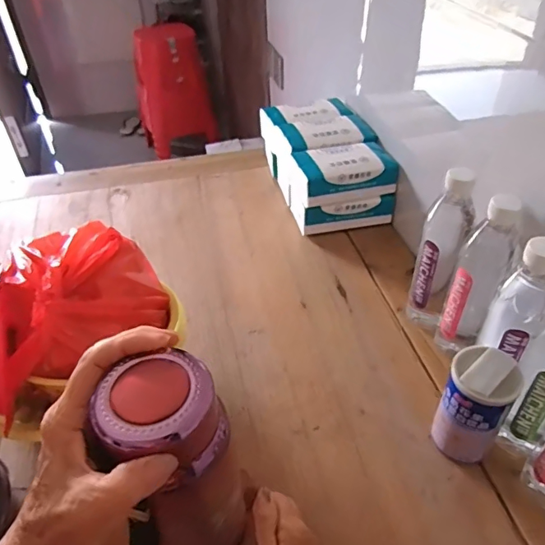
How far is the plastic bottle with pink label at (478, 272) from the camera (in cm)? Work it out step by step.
Opposite edges: (519, 199), (440, 347)
Physical size ≈ 19.4 cm
Size in the image = √((519 − 440)² + (347 − 199)²) = 168 px
Focal length ≈ 500 px
Distance = focal length × physical size ÷ size in the image = 500 × 19.4 ÷ 168 = 57.7 cm
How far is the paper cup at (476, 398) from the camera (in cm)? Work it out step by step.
Opposite edges: (496, 348), (458, 463)
Physical size ≈ 12.4 cm
Size in the image = √((496 − 458)² + (463 − 348)²) = 121 px
Distance = focal length × physical size ÷ size in the image = 500 × 12.4 ÷ 121 = 51.2 cm
